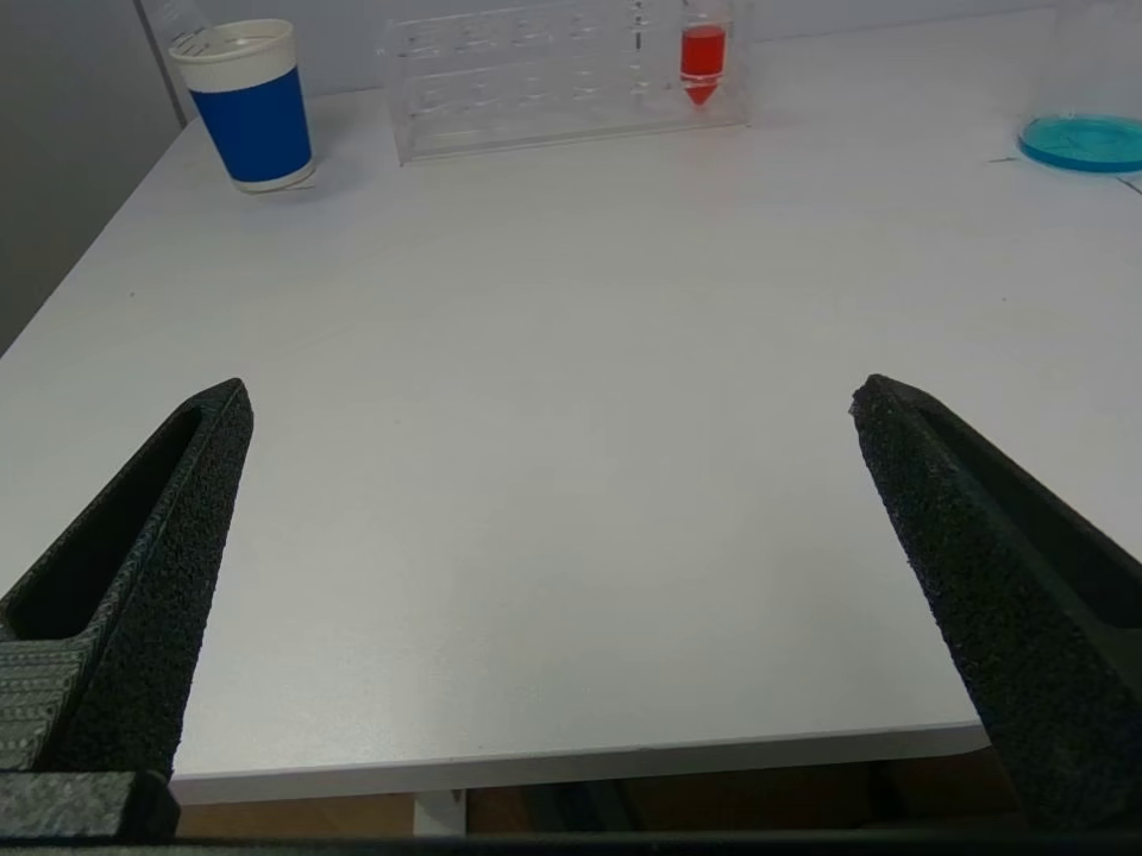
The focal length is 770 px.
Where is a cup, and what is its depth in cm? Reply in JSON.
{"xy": [234, 63], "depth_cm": 47.4}
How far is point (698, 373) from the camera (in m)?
0.328
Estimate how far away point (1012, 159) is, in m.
0.435
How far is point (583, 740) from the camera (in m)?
0.215
